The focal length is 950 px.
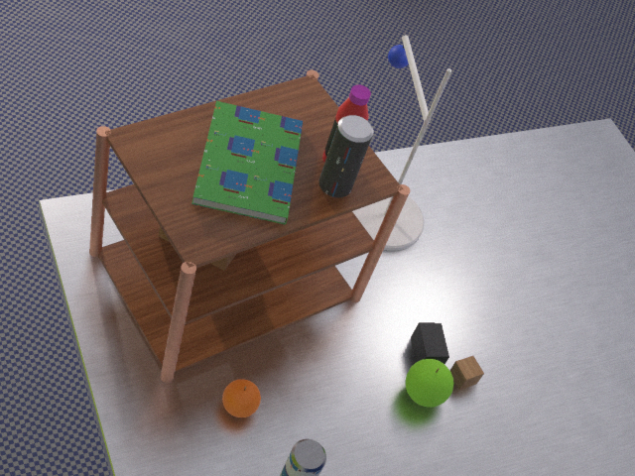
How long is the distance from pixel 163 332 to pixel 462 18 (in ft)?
7.153

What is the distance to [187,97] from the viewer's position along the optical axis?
2849 mm

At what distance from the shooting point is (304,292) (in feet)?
5.614

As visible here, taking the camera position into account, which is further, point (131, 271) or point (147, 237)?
point (131, 271)

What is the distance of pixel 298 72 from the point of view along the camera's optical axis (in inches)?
119.15

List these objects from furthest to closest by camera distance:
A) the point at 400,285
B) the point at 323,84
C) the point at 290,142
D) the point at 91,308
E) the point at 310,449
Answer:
the point at 323,84, the point at 400,285, the point at 91,308, the point at 290,142, the point at 310,449

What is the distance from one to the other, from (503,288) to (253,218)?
64.0cm

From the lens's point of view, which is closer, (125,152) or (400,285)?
(125,152)

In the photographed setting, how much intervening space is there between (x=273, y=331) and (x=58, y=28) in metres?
1.655

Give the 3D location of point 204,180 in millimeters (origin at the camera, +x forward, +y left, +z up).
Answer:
(1400, 166, 84)

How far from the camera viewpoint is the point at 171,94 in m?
2.842

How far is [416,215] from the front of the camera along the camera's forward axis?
1879mm

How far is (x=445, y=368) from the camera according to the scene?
160.4cm

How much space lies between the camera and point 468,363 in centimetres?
165.9

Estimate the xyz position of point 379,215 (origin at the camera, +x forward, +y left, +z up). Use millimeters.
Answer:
(1857, -121, 44)

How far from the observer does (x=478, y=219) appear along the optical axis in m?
1.930

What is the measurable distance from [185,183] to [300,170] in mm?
185
